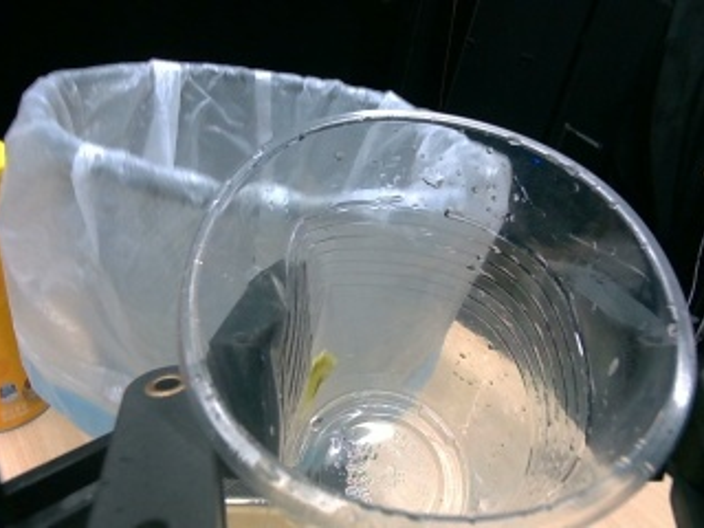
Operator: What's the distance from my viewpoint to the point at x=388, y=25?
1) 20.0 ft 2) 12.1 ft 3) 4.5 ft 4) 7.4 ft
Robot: 3)
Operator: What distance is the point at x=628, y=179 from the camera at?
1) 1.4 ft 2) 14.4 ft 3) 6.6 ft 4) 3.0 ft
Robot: 3)
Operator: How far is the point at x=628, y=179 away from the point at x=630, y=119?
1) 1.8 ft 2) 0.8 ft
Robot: 2)
